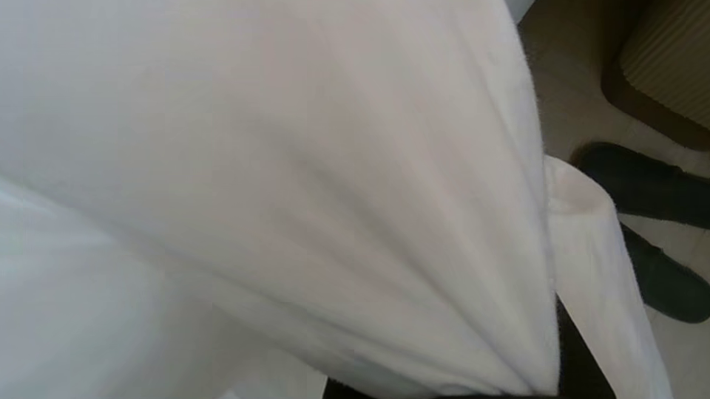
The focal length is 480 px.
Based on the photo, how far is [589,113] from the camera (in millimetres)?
818

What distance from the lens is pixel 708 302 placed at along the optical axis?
2.383ft

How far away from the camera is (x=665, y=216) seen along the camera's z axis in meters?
0.756

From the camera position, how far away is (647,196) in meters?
0.746

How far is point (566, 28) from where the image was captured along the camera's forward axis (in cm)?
84.2

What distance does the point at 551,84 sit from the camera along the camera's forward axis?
0.831 meters

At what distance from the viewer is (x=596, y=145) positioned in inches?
31.45

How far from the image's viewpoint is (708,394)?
28.65 inches

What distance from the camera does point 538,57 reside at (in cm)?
83.9
